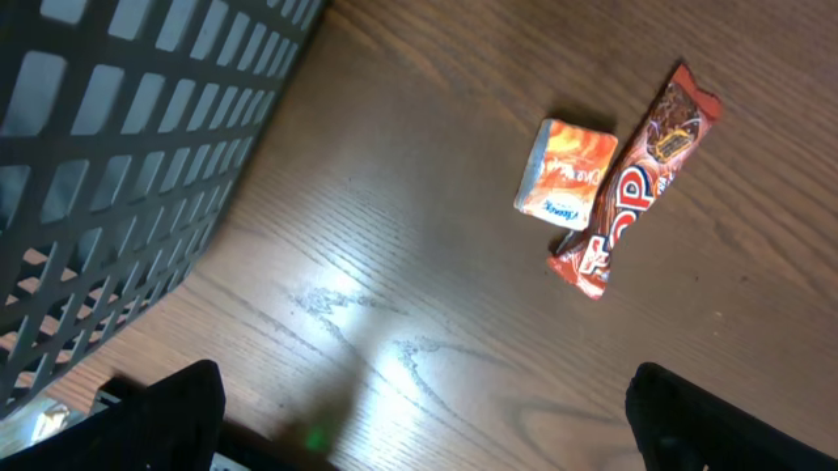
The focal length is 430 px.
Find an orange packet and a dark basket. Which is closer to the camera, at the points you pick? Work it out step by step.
Orange packet: at (571, 152), depth ~ 30.8 cm
Dark basket: at (144, 80), depth ~ 16.5 cm
Comparison: 16.5 < 30.8
Answer: dark basket
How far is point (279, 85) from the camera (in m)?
0.317
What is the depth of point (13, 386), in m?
0.189
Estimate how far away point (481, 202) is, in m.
0.354
